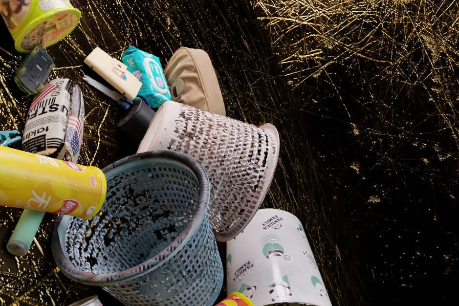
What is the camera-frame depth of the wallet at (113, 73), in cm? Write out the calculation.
Edges: (91, 52), (138, 92)
Actual size across the line of sight ≈ 12.1 cm
Size in the image = √((138 - 91)² + (92 - 52)²) = 62 px
Focal length ≈ 450 px
Distance = focal length × actual size / size in the image = 450 × 12.1 / 62 = 87.8 cm
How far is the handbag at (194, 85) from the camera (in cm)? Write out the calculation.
Edges: (179, 48), (225, 115)
Actual size across the line of sight ≈ 18.7 cm
Size in the image = √((225 - 179)² + (115 - 48)²) = 81 px
Distance = focal length × actual size / size in the image = 450 × 18.7 / 81 = 103.9 cm
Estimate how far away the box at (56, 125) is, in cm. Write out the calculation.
Edges: (60, 77), (60, 159)
Actual size across the line of sight ≈ 12.0 cm
Size in the image = 159 - 77 = 82 px
Distance = focal length × actual size / size in the image = 450 × 12.0 / 82 = 65.9 cm
